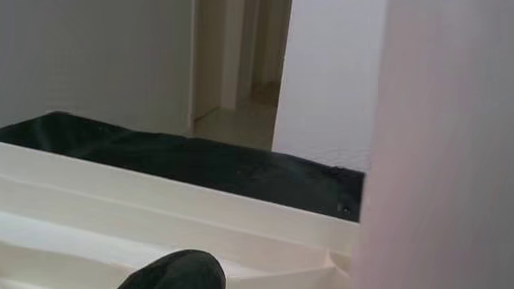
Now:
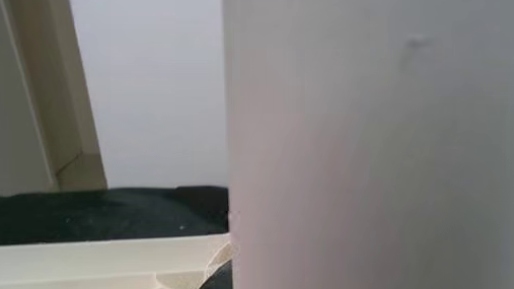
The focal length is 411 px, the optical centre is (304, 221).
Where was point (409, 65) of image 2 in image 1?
out of view
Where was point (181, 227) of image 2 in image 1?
[339, 208]
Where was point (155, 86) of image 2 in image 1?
[356, 67]
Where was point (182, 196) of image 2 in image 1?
[345, 177]
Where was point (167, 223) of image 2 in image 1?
[325, 199]
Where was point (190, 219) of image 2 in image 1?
[346, 201]
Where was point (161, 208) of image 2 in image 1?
[322, 183]
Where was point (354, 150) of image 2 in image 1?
out of view
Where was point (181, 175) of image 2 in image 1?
[352, 158]
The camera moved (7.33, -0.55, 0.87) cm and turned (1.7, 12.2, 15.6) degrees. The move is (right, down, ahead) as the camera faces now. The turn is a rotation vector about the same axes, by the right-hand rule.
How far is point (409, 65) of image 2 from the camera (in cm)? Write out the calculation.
Same point in image 1: out of view, so can't triangulate
Depth: about 4.4 cm
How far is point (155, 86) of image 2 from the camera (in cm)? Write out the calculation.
Same point in image 1: (356, 67)
Lens distortion: small
Corrected for the turn = (356, 67) rotated by (-1.7, -12.2, -15.6) degrees = (228, 83)
Parallax in x = 228 - 155 = 73 px
Pixels from centre = 228 - 304 = -76 px
Depth = (focal length * move right - pixels from centre * move ahead) / parallax = (411 * 7.33 - (-76) * 0.87) / 73 = (3012.63 - (-66.12)) / 73 = 3078.75 / 73 = 42.2 cm
